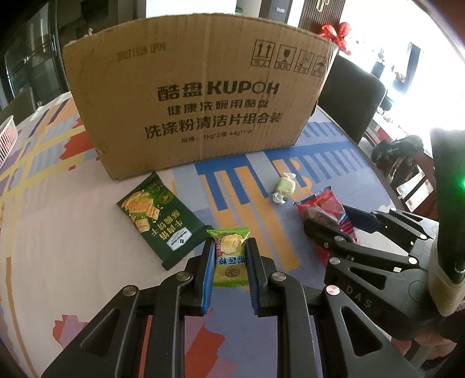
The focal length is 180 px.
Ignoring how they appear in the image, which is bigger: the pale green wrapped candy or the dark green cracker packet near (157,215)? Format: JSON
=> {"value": "dark green cracker packet"}
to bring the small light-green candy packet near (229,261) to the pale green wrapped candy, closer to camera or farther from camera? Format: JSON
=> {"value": "farther"}
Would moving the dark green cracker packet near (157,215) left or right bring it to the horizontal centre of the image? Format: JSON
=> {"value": "right"}
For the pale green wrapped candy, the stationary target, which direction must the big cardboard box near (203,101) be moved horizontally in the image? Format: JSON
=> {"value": "right"}
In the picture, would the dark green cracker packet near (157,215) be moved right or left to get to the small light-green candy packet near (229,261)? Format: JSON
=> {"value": "right"}
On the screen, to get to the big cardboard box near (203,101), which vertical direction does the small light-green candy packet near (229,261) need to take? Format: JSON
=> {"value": "up"}
